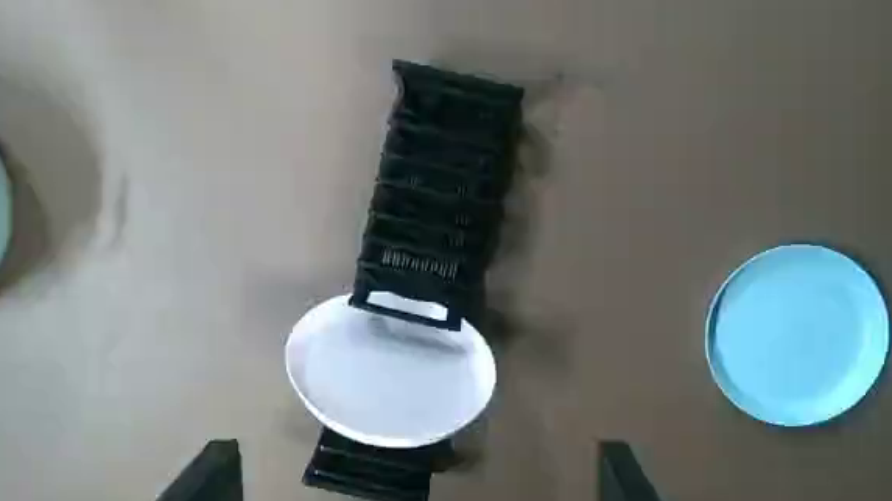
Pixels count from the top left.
[INFO] the white plate located at [386, 381] ahead of fingertips along the gripper's axis (inches): 14.4
[INFO] the white plate located at [386, 381] left/right of gripper: left
